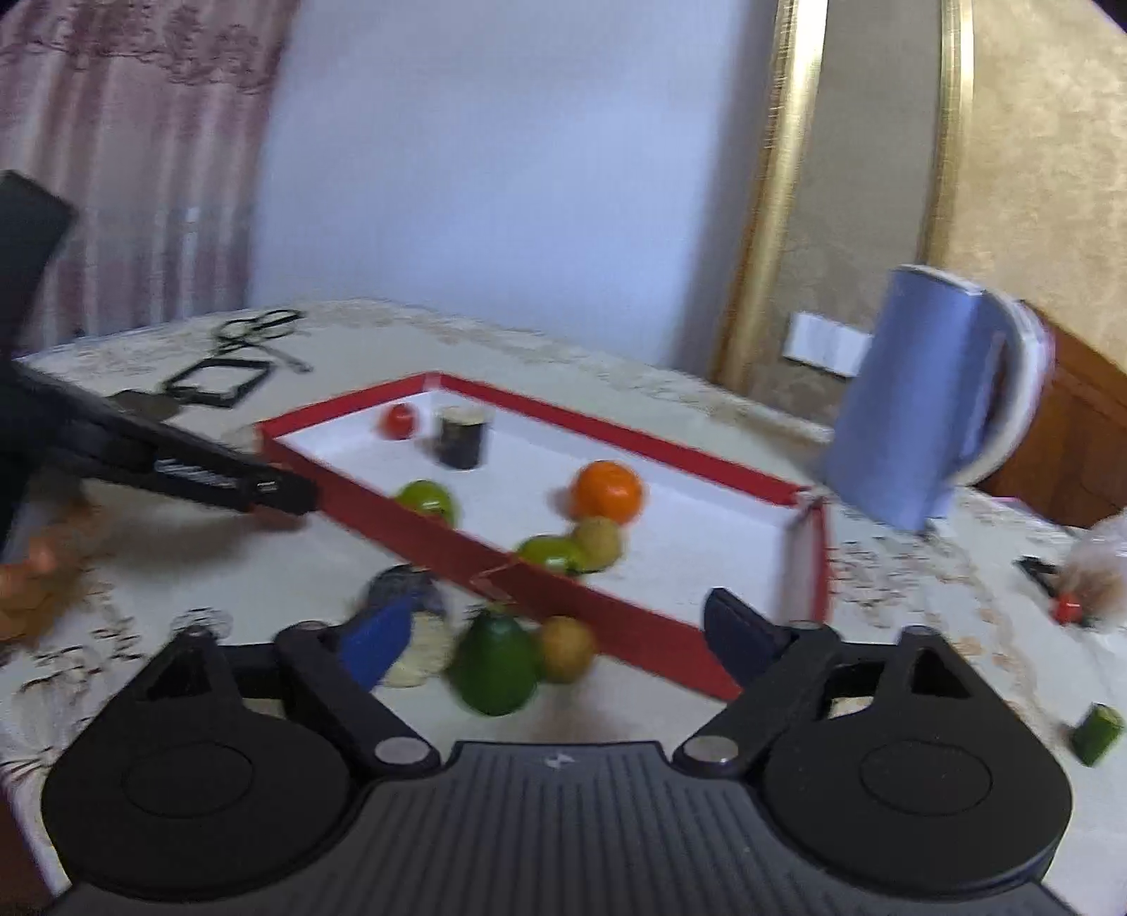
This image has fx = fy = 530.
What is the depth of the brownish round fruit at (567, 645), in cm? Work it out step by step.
Real span ≈ 2.6 cm
Edges: (561, 615), (576, 681)
Span in pixels = sqrt((576 - 561)^2 + (681 - 615)^2) = 68 px
Distance = focal length * real span / span in pixels = 530 * 2.6 / 68 = 20.3 cm
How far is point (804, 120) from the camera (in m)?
0.735
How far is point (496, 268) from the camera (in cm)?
107.1
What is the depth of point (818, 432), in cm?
63.6
